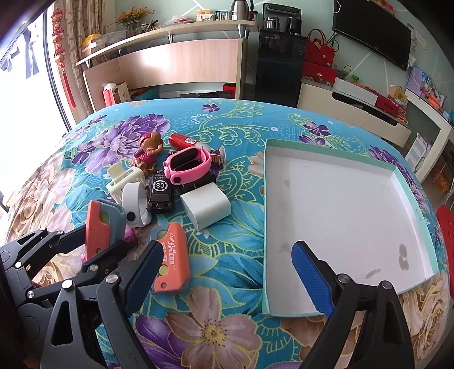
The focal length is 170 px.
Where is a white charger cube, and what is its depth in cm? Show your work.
Position in the image: (205, 205)
Edge pixels: (198, 188), (215, 222)
Size in the image = √((215 - 198)² + (222 - 188)²) = 38 px
Real size ≈ 4.2 cm
Distance = focal length × real size / size in the image = 170 × 4.2 / 38 = 18.8 cm
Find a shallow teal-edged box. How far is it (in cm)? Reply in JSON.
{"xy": [271, 142], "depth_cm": 25.0}
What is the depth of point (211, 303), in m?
0.14
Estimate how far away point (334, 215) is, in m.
0.19
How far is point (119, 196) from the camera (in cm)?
18.8
